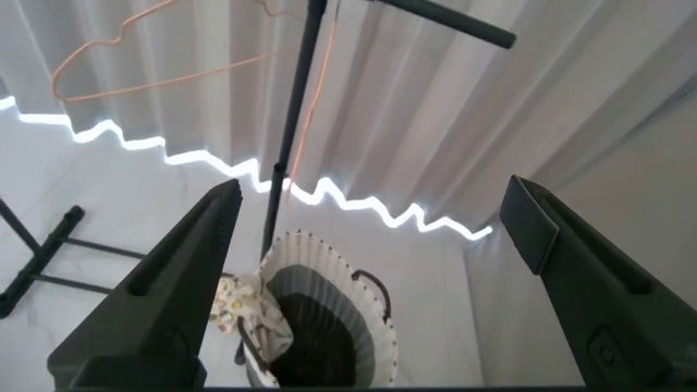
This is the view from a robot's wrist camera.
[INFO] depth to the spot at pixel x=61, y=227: 1189 mm
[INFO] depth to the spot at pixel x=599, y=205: 1128 mm
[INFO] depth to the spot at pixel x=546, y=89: 1008 mm
